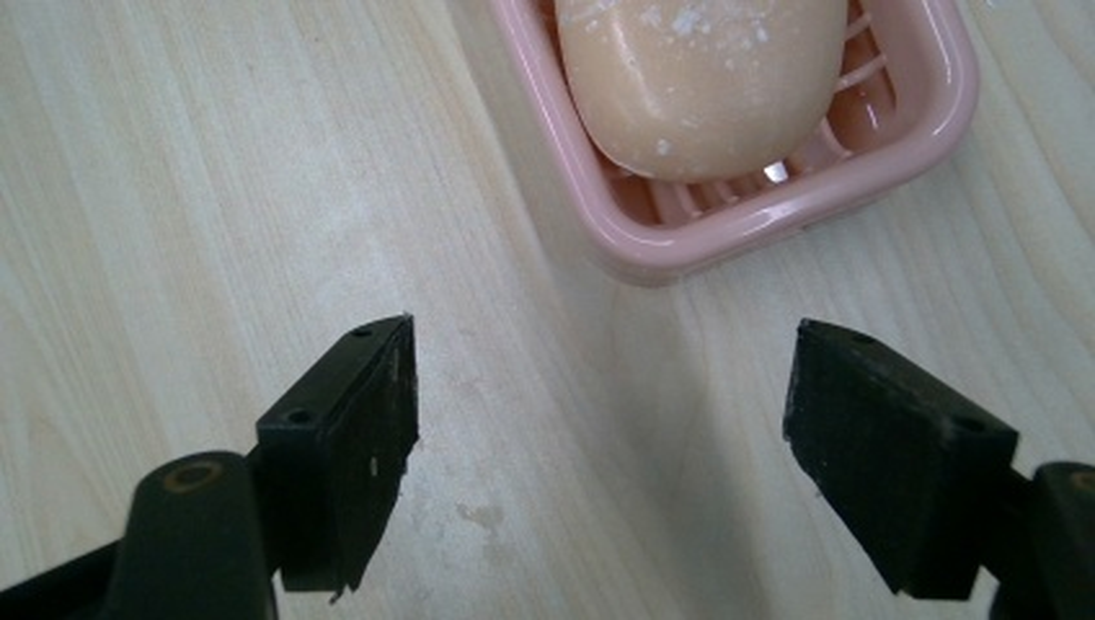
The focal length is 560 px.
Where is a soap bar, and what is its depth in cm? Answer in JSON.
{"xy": [701, 78], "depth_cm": 10.4}
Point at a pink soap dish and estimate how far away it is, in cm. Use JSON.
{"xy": [667, 228], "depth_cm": 11.7}
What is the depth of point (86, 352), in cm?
16.5
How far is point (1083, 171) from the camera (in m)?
0.137
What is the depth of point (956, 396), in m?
0.069
